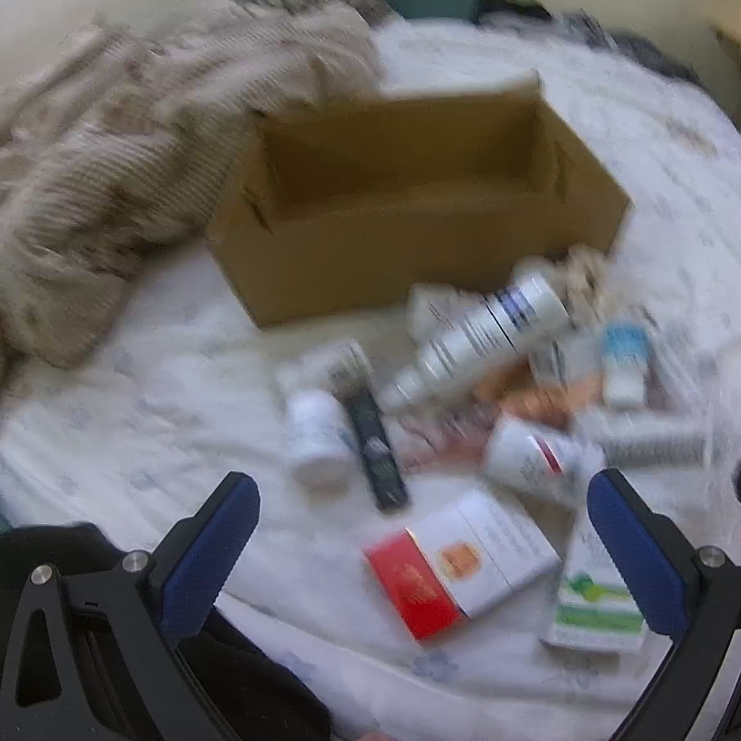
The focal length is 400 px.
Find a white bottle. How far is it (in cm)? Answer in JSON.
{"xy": [526, 313], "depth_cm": 21.3}
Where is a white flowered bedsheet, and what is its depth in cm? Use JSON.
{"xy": [123, 443], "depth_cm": 23.5}
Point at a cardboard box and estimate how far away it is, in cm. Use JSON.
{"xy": [351, 225], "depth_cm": 23.0}
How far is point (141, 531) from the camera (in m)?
0.195
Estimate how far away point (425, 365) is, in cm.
23.3
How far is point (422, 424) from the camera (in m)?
0.241
